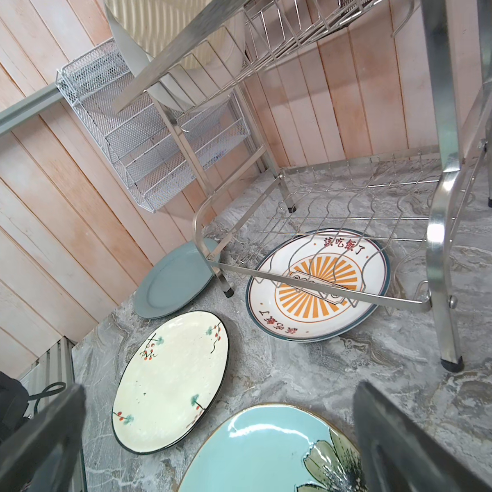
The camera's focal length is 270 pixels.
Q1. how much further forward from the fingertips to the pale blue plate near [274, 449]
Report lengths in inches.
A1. 3.8

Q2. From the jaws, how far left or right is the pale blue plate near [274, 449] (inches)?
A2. right 2.0

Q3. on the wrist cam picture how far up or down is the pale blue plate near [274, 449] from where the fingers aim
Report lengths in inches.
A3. down 8.1

